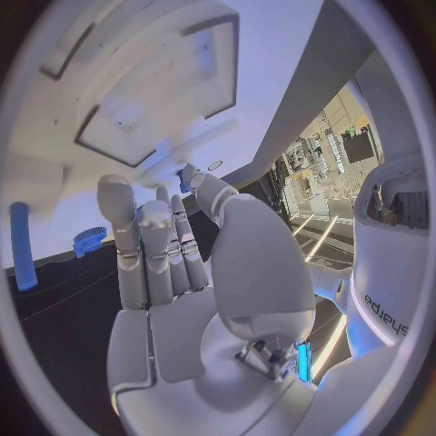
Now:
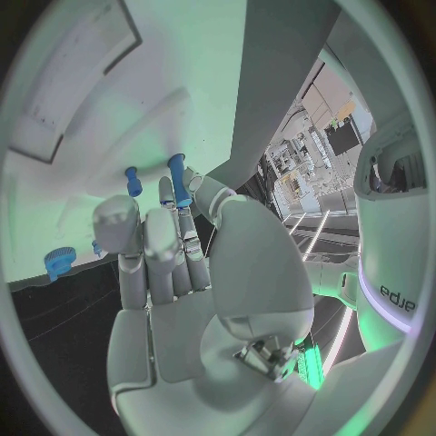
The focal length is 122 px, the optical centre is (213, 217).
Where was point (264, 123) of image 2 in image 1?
[287, 135]
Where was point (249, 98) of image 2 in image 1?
[279, 120]
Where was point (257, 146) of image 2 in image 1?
[276, 151]
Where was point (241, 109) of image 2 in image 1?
[271, 128]
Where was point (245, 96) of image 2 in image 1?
[277, 119]
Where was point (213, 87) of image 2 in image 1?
[256, 115]
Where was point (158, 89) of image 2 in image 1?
[220, 116]
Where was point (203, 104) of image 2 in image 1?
[245, 125]
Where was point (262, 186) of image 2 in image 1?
[273, 183]
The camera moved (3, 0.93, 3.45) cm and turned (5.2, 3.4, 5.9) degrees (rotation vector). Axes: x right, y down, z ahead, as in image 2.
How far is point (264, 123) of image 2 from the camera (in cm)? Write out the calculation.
Same point in image 1: (287, 135)
Lens distortion: too large to triangulate
Depth by eye: about 18.5 cm
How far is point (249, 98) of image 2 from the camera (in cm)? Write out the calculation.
Same point in image 1: (279, 120)
Lens distortion: too large to triangulate
Depth by eye: about 11.3 cm
